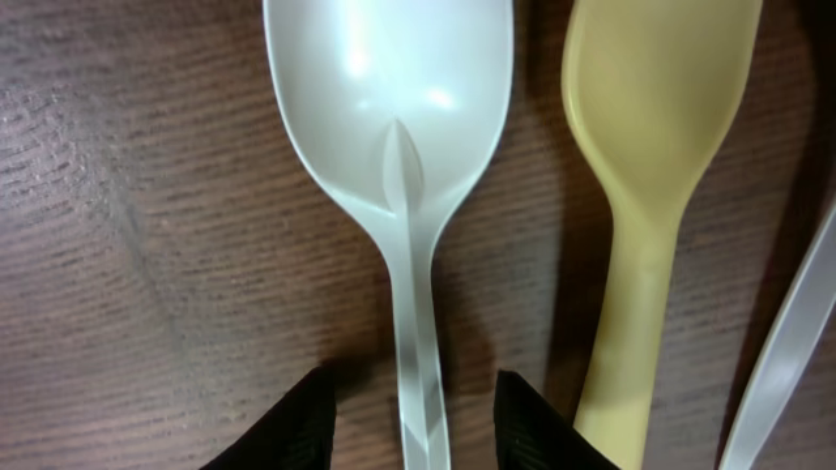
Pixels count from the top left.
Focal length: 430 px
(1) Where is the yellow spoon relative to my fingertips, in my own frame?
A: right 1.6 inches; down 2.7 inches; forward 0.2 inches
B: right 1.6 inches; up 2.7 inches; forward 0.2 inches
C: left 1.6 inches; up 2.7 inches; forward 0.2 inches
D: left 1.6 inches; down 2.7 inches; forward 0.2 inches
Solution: B
